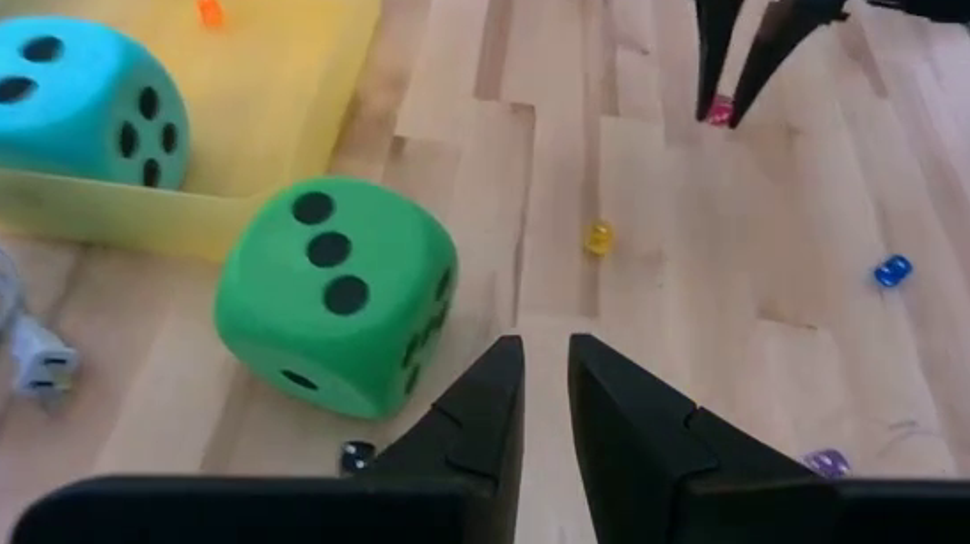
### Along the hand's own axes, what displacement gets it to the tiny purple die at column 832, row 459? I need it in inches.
right 5.8in; down 5.0in; forward 4.9in

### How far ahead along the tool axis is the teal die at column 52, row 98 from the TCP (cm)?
15.5cm

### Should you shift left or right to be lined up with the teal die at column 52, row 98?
left

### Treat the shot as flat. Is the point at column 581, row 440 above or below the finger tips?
below

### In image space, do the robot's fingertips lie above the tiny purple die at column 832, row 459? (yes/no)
yes

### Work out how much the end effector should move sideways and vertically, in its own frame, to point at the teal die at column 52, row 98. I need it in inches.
left 7.9in; up 1.4in

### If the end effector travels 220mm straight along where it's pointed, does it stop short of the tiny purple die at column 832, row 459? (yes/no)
no

